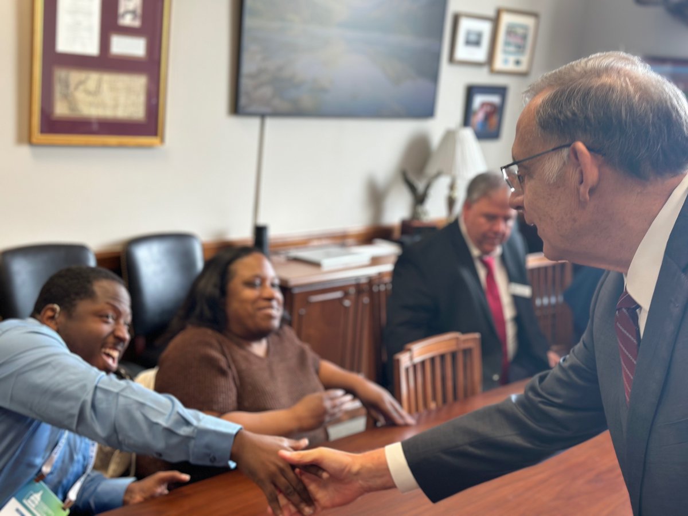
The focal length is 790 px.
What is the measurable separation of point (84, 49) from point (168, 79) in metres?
0.51

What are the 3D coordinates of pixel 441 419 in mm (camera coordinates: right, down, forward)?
(296, 491, 2389)

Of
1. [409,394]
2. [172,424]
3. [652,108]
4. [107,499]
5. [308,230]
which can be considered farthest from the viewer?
[308,230]

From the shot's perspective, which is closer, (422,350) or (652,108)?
(652,108)

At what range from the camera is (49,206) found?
147 inches

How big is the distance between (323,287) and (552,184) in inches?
116

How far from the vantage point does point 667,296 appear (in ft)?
4.03

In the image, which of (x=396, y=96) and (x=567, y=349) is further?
(x=396, y=96)

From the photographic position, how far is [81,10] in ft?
11.8

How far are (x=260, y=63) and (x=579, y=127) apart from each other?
10.8 ft

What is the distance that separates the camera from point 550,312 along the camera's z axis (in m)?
4.15

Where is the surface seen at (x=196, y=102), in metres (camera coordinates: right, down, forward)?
(-0.79, -0.83, 4.19)

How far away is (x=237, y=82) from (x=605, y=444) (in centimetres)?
286

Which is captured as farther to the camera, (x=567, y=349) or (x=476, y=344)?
(x=567, y=349)

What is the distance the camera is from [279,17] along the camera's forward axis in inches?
172

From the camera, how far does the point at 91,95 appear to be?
3742 mm

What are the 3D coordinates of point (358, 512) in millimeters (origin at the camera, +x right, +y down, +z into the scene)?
(31, 569, 1758)

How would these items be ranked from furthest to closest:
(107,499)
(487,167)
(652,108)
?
(487,167) > (107,499) > (652,108)

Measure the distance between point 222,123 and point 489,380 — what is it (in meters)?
2.07

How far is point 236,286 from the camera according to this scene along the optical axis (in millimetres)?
2619

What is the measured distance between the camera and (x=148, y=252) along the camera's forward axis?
156 inches

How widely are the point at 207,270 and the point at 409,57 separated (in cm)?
300

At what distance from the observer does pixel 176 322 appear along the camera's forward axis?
269 cm
